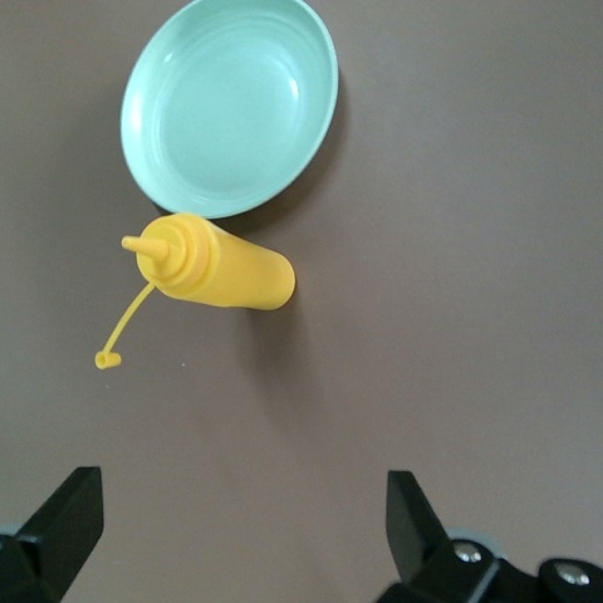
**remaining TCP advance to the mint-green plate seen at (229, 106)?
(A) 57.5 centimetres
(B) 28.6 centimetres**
(B)

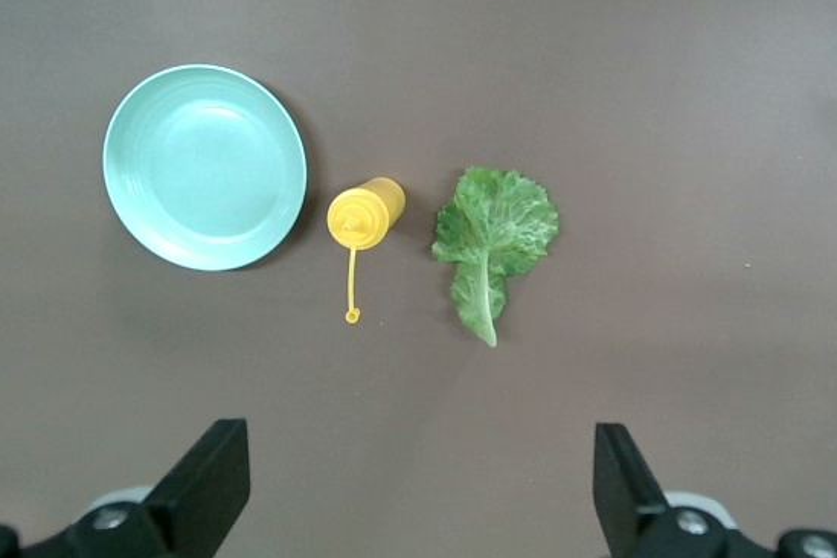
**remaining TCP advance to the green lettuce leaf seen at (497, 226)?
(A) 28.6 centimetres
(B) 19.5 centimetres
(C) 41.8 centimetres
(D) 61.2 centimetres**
(C)

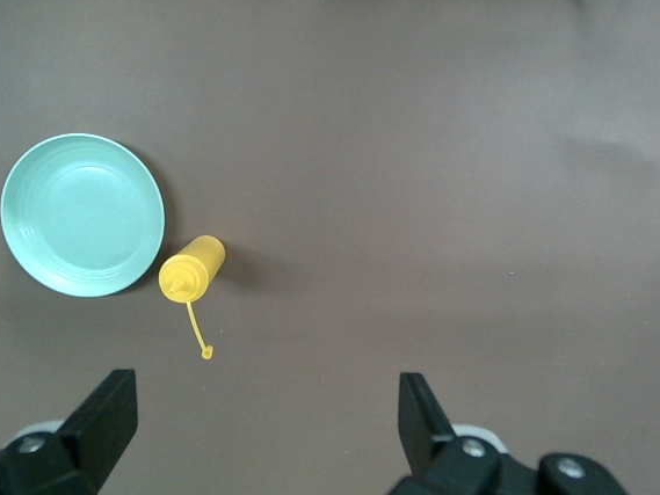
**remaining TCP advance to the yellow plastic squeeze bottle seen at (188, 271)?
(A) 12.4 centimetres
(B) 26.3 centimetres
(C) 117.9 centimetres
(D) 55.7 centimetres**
(B)

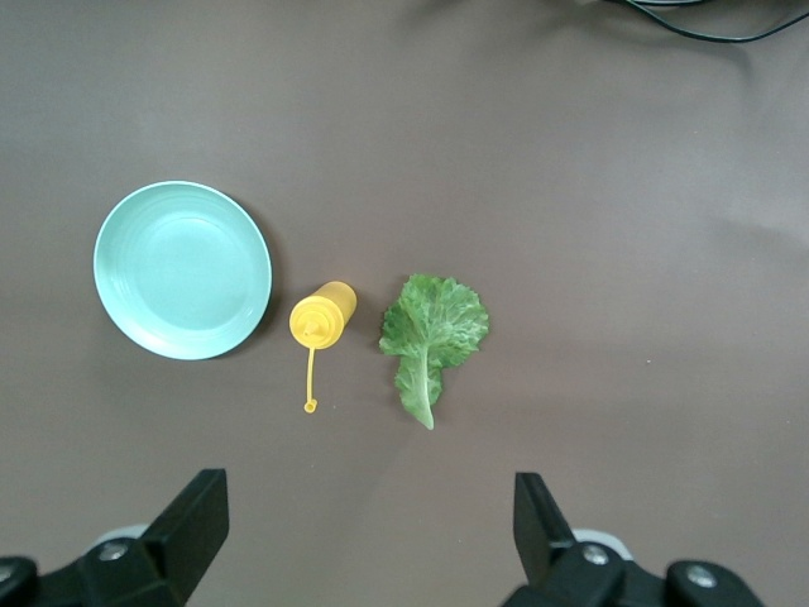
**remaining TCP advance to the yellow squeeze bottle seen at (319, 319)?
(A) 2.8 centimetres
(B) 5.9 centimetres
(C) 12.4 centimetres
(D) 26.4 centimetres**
(D)

